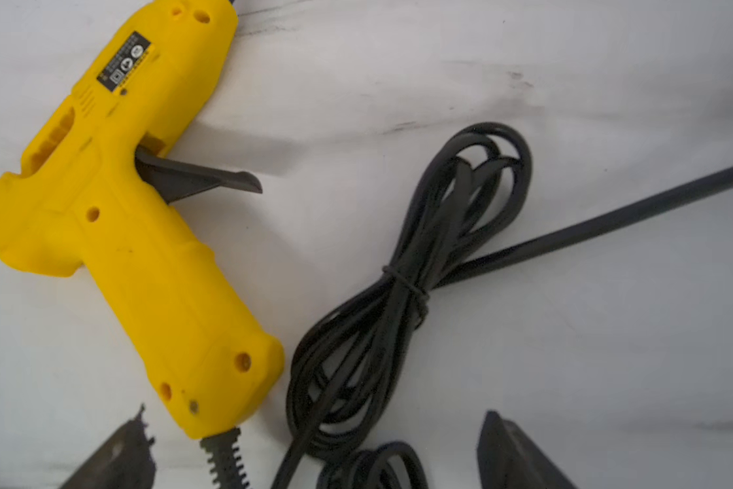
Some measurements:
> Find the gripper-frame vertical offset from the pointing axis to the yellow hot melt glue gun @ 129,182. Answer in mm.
30 mm up
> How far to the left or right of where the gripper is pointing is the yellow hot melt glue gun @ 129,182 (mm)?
61 mm to the left
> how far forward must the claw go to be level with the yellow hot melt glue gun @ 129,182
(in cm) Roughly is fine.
6 cm
